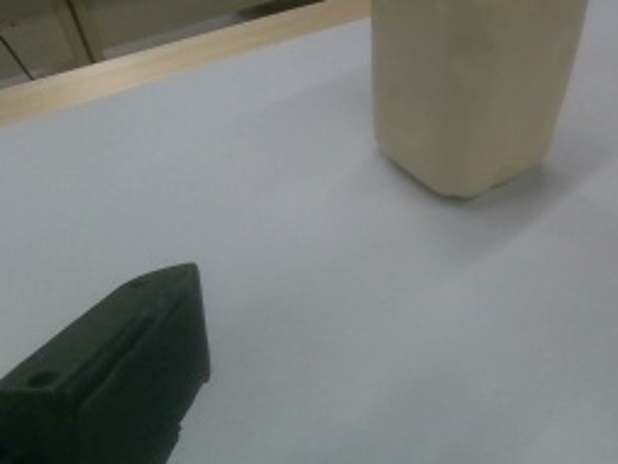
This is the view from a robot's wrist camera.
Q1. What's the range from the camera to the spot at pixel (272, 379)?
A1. That's 20.8cm.

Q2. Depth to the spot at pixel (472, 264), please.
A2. Close to 24.1cm.

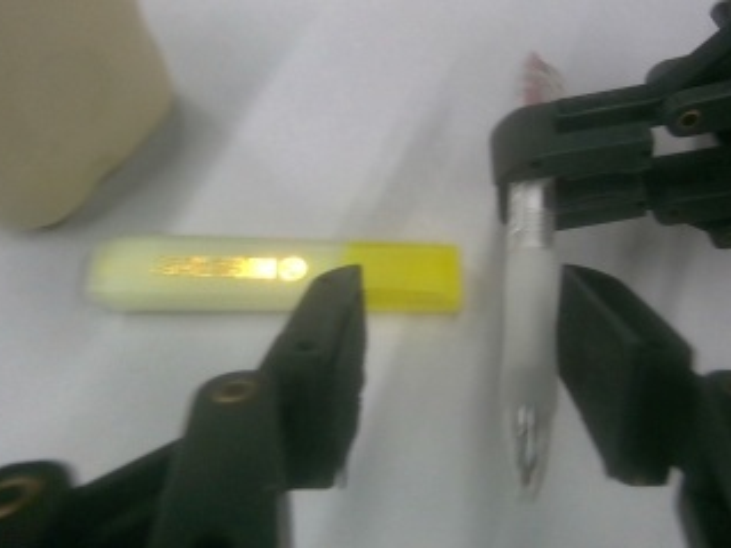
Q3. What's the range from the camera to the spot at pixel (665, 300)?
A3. That's 18.5cm.

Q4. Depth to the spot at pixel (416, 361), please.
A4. Close to 17.3cm.

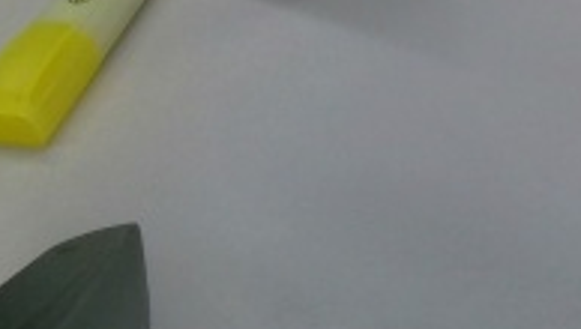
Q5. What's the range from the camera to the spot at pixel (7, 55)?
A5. That's 20.0cm.

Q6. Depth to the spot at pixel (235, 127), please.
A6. Close to 19.2cm.

